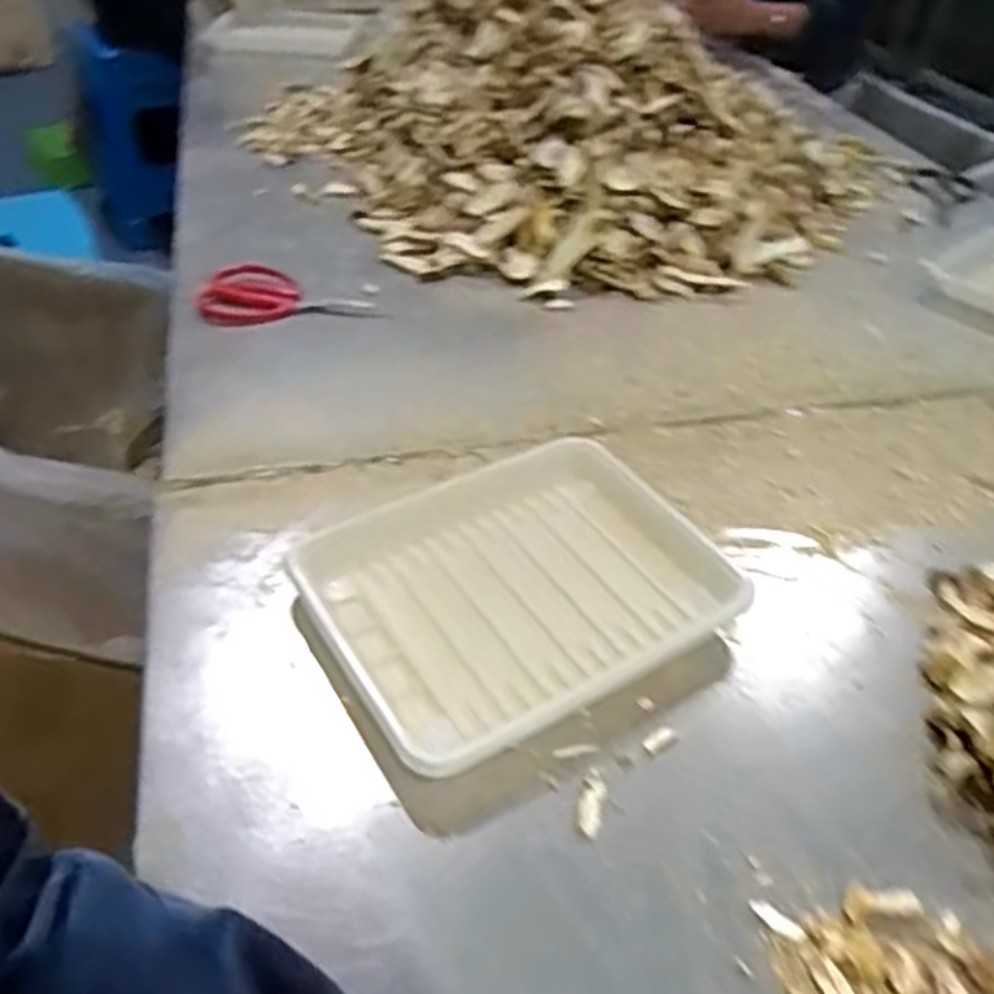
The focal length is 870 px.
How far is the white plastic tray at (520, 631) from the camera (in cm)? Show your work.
Edges: (353, 689), (689, 520)
Actual span across the view ≈ 25.1 cm
Apparent span = √((689 - 353)² + (689 - 520)²) = 376 px
Depth = focal length · actual span / apparent span = 870 · 25.1 / 376 = 58.1 cm
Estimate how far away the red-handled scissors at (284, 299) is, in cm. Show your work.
Edges: (199, 316), (374, 304)
Actual span across the view ≈ 17.8 cm
Apparent span = √((374 - 199)² + (316 - 304)²) = 175 px
Depth = focal length · actual span / apparent span = 870 · 17.8 / 175 = 88.5 cm
